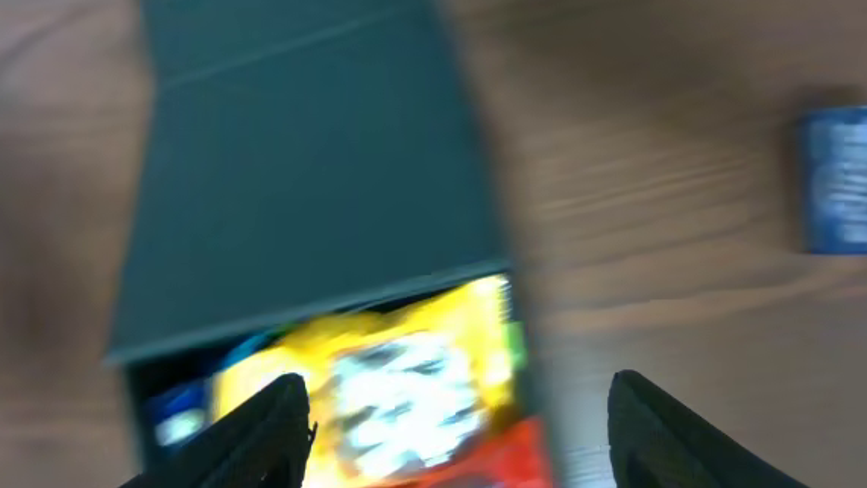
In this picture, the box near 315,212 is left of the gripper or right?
Left.

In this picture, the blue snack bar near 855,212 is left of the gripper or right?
Right.

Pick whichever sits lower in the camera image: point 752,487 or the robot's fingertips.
Point 752,487.

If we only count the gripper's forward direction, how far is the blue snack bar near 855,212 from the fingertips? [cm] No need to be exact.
16 cm.

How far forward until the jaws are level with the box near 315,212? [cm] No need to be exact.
16 cm.

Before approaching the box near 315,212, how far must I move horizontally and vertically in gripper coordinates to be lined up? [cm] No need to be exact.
7 cm left and 2 cm down.

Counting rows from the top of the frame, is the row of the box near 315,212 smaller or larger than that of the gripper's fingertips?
Smaller.

